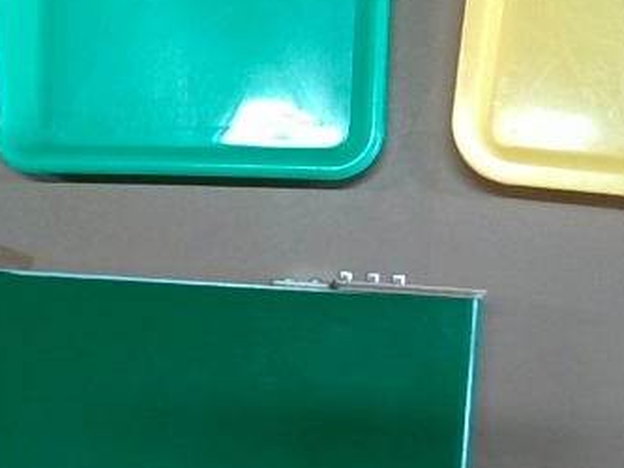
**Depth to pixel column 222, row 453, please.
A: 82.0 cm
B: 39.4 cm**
B: 39.4 cm

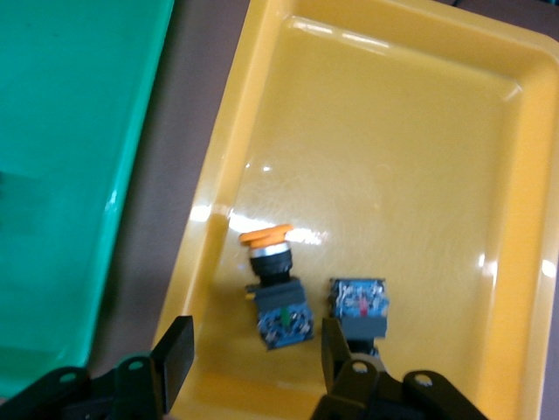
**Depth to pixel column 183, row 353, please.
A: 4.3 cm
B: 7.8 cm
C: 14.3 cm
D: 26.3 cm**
C: 14.3 cm

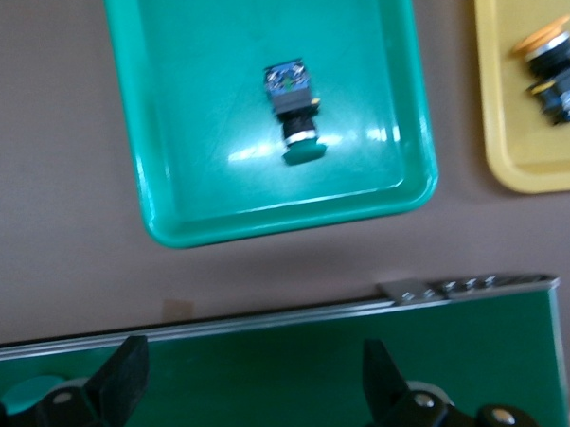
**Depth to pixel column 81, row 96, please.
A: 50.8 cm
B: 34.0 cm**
B: 34.0 cm

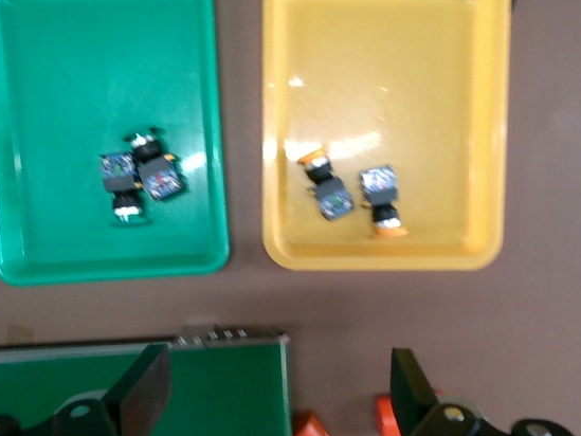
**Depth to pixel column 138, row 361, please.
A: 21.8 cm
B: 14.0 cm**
B: 14.0 cm

